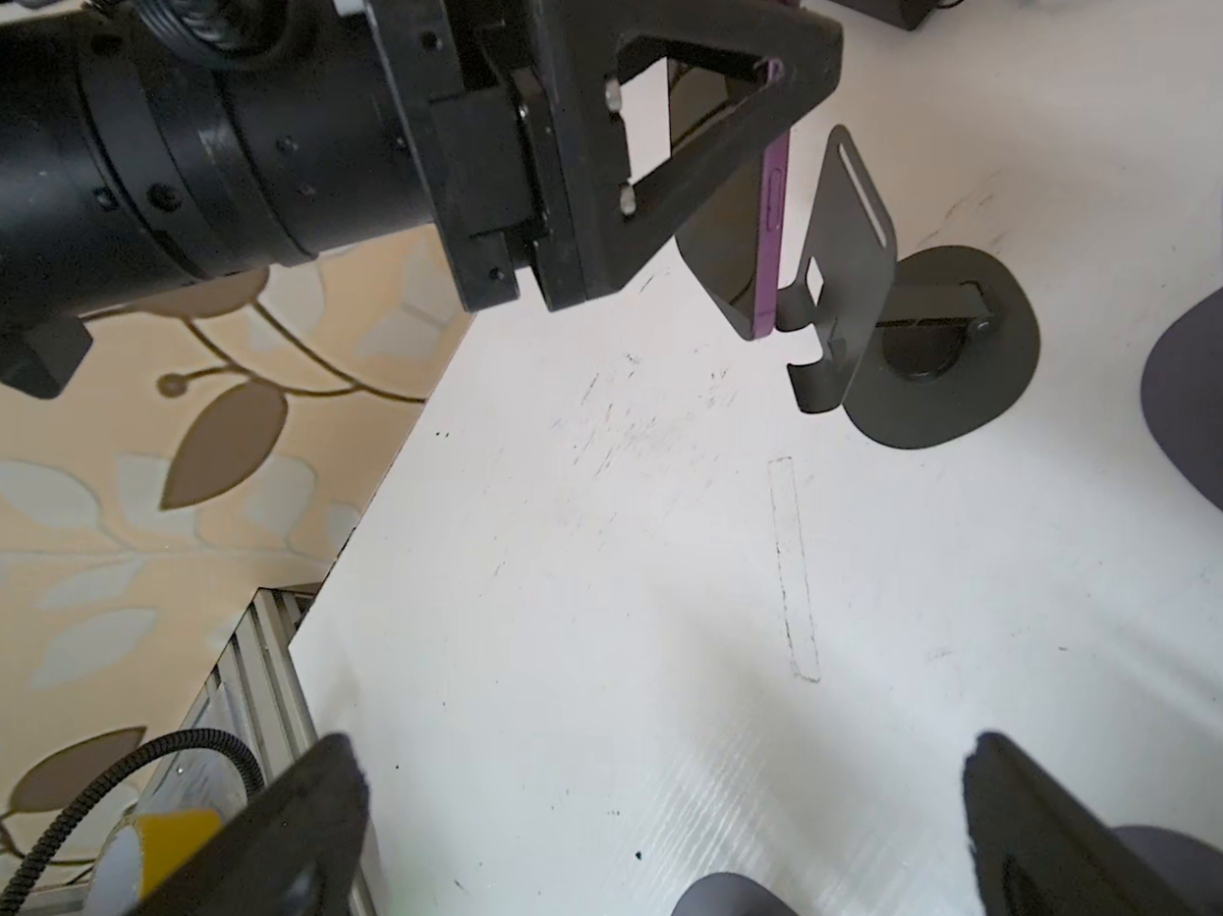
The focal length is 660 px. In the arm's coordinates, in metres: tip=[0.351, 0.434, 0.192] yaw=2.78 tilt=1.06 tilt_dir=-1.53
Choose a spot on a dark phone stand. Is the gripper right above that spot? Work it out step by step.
Dark phone stand: at (850, 259)
Spot straight below the gripper: (960, 754)
Error right in the picture ≈ 0.013 m (measured in the arm's xy plane; from this camera angle, the point appears left of the landing spot)
Error up in the picture ≈ 0.134 m
Picture right, in the arm's axes = (cos(yaw), sin(yaw)) = (cos(2.78), sin(2.78)) = (-0.935, 0.354)
Picture up, in the arm's axes = (-sin(yaw), cos(yaw)) = (-0.354, -0.935)
Move = error right × picture right + error up × picture up = 0.013 × (-0.935, 0.354) + 0.134 × (-0.354, -0.935) = (-0.060, -0.121) m
New position = tip + move = (0.351, 0.434) + (-0.060, -0.121) = (0.291, 0.313) m
Distance to move = √((-0.060)² + (-0.121)²) = 0.135 m
Lined up (within 0.02 m)? 0.135 ≥ 0.02, so no
